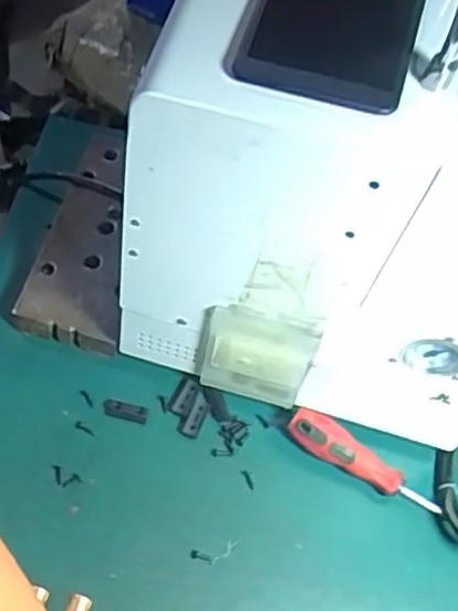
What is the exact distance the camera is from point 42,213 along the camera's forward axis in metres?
0.75

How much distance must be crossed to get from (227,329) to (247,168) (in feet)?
0.53

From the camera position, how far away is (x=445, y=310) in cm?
49.9

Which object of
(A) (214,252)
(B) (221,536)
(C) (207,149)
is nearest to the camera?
(C) (207,149)

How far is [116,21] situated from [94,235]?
2.322 ft

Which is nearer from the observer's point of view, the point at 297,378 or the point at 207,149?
the point at 207,149

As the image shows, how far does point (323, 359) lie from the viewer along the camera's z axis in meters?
0.57

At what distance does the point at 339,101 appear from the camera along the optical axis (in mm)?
421

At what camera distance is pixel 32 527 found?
0.53 meters

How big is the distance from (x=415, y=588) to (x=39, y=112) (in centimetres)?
174.6

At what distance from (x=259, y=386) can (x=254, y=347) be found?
6.0 cm

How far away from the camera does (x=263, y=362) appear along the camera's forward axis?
58.0 centimetres

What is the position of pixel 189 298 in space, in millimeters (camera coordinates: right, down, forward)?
(-31, -4, 545)

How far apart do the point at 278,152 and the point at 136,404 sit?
283 millimetres

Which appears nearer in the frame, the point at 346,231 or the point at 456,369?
the point at 346,231

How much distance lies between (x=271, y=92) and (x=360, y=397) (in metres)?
0.27

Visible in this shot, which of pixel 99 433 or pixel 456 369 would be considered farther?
pixel 99 433

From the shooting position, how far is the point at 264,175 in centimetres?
43.5

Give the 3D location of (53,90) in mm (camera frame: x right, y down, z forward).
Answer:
(-550, -648, 2296)

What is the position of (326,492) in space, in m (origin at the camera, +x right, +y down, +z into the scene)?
(0.085, 0.160, 0.604)

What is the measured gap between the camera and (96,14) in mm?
1317

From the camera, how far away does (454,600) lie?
1.826 ft

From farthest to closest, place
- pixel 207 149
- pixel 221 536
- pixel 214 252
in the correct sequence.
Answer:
pixel 221 536
pixel 214 252
pixel 207 149
